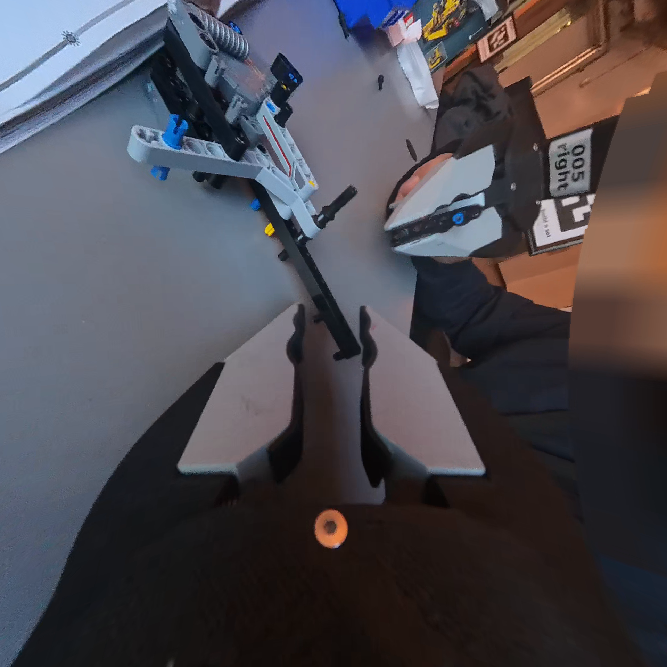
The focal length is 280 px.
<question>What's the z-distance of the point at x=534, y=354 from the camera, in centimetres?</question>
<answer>35.1 centimetres</answer>
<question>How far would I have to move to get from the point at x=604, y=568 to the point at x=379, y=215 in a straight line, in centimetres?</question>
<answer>34.8 centimetres</answer>
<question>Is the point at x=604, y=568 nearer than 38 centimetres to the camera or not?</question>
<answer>yep</answer>
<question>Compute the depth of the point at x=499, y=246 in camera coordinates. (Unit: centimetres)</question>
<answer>21.2 centimetres</answer>
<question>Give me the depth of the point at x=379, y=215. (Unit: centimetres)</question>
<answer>29.0 centimetres</answer>
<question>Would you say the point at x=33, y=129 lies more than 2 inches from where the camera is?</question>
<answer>yep</answer>
